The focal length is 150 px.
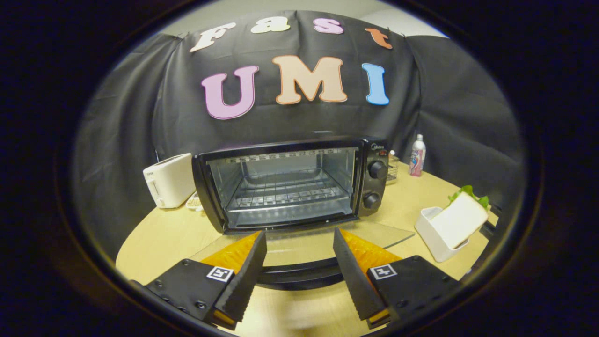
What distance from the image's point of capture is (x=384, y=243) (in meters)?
0.237

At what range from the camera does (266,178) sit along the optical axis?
0.454 m

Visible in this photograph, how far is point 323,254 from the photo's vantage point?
0.760 feet

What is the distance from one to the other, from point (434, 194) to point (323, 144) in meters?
0.455

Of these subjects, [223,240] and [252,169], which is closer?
[223,240]

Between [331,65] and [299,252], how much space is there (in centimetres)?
89.7

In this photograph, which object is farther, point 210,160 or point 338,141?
point 338,141

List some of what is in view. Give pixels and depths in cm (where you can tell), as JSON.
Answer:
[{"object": "toaster oven", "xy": [290, 185], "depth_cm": 42.3}, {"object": "small tray", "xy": [193, 202], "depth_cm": 38.3}, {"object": "sandwich", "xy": [461, 217]}, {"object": "tabletop", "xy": [164, 234]}, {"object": "wire basket", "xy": [393, 168]}, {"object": "white toaster", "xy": [167, 180]}]

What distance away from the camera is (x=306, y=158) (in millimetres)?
484

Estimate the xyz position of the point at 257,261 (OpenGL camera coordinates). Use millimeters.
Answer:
(-37, -80, -101)

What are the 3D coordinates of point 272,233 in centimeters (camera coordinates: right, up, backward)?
(-6.4, -13.9, -29.2)

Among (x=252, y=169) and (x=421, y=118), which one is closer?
(x=252, y=169)

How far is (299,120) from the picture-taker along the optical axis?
2.256 ft

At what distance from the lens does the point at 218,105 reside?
594 mm

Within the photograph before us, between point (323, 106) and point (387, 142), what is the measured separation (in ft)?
1.737

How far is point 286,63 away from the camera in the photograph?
0.556 m

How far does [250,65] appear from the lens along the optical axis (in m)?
0.535

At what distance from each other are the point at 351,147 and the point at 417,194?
0.349 meters
